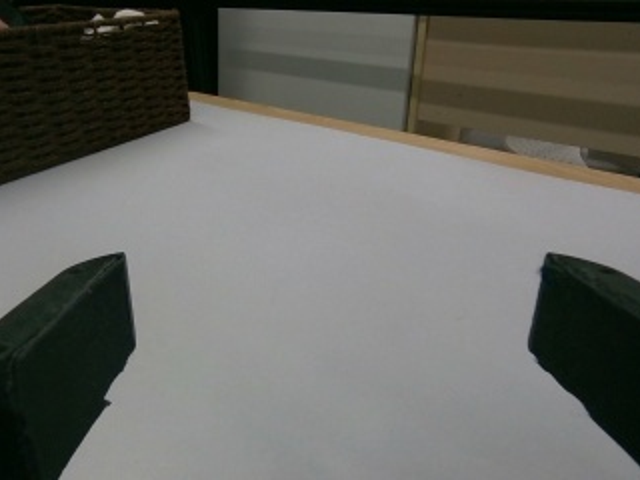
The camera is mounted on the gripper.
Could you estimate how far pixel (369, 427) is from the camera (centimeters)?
Approximately 17.4 cm.

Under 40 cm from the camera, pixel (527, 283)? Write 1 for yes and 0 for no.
1

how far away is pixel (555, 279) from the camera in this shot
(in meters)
Maybe 0.088 m.

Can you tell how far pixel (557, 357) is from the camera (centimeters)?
The depth is 8.8 cm.

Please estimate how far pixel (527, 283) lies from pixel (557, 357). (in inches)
I'd say 7.2 in.

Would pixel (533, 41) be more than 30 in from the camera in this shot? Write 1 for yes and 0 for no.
1

